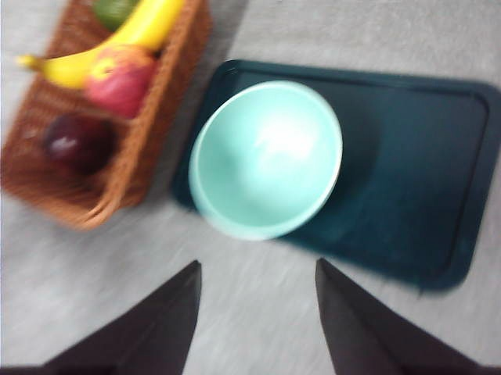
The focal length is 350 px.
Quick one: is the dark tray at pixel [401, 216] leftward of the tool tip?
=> Nope
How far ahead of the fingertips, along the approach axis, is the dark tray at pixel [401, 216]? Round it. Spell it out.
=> Fourteen centimetres
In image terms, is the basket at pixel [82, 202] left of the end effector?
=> Yep
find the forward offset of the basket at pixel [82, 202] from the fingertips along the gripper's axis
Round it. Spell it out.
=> Twenty-two centimetres
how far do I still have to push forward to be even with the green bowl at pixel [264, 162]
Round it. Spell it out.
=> Twenty-one centimetres
